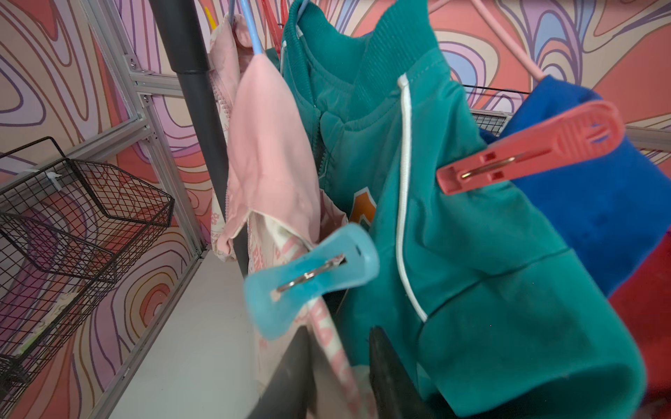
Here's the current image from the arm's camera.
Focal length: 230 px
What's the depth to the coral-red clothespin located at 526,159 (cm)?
About 9.0 centimetres.

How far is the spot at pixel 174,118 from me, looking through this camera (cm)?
Depth: 53.9 centimetres.

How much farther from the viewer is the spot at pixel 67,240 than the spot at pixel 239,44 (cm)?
Depth difference is 19.5 centimetres.

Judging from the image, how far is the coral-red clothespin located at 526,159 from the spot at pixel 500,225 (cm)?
Close to 2.9 centimetres.

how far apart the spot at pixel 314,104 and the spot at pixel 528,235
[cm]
Best guess: 17.2 centimetres.

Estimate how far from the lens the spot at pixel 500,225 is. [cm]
Around 10.4 centimetres.

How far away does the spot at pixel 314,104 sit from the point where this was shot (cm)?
Depth: 20.3 centimetres.

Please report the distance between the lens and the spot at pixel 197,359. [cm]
The depth is 51.6 centimetres.

